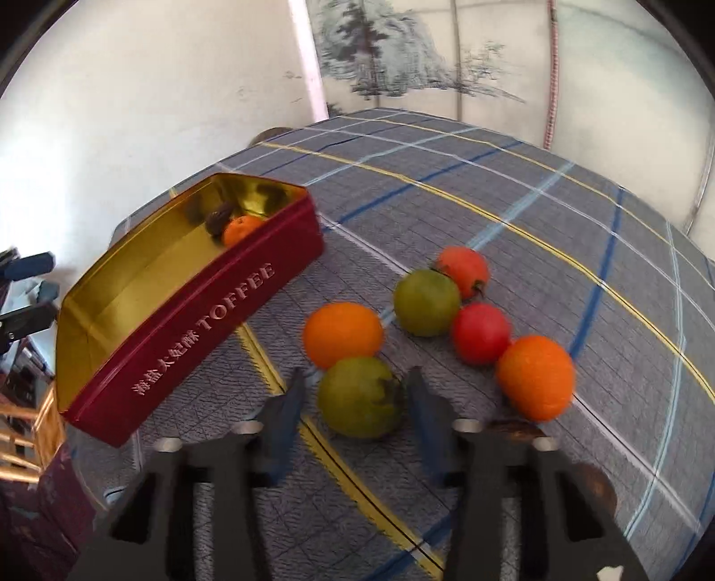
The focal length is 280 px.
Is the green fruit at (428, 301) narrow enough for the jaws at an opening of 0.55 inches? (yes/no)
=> No
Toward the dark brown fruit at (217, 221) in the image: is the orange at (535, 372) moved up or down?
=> Up
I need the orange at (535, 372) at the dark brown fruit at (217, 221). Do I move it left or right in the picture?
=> Left
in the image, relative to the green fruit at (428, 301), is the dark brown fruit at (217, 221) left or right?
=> Left
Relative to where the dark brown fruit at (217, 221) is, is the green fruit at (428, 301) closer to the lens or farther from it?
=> Closer
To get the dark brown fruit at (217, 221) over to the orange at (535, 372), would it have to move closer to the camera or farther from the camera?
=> Closer
